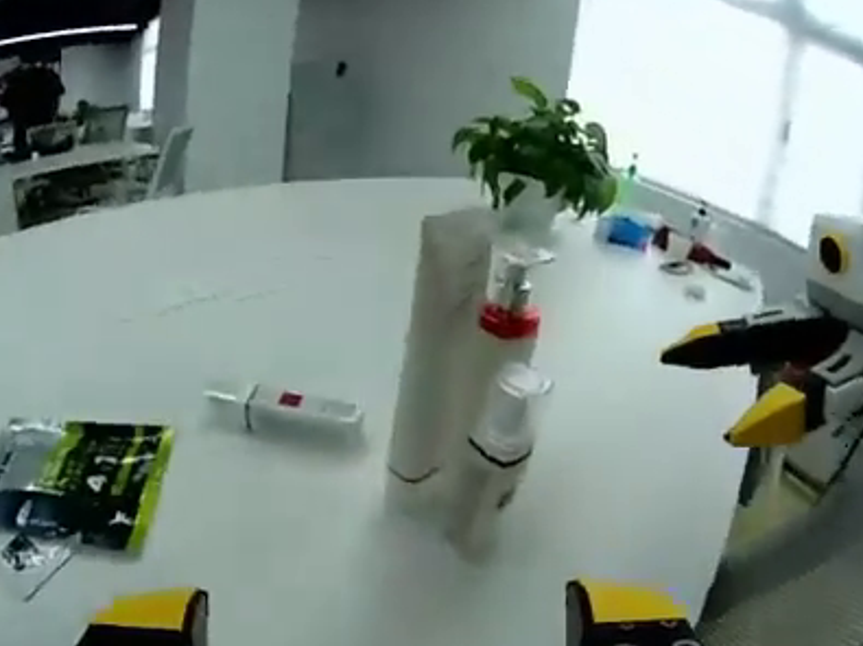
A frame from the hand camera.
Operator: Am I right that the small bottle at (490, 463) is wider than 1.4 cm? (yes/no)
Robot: Yes
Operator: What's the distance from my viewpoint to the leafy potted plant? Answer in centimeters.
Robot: 89.1
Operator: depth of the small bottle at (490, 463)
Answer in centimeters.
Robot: 22.5
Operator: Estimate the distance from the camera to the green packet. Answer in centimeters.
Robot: 26.3
